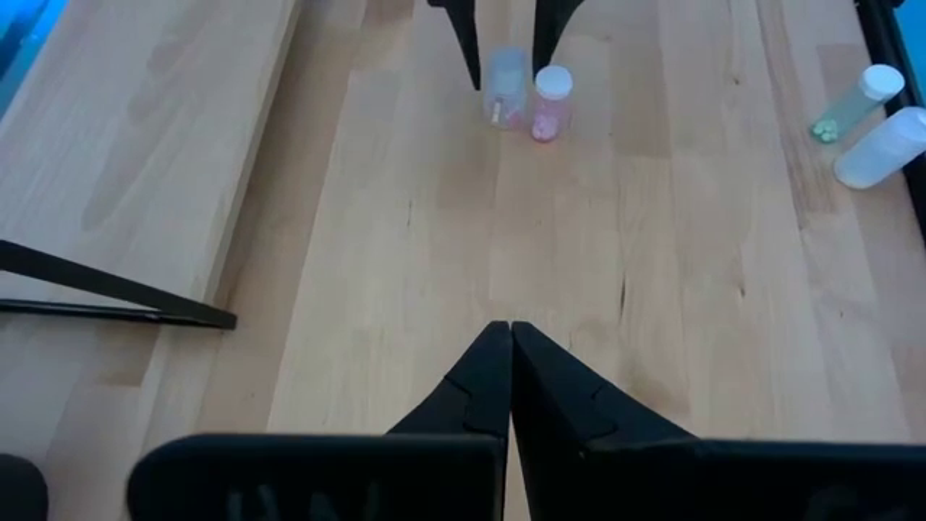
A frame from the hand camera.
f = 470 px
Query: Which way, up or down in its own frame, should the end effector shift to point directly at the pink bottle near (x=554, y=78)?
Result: up
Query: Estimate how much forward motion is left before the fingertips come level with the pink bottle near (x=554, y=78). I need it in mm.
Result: 270mm
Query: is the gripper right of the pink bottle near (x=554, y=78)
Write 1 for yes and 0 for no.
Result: 0
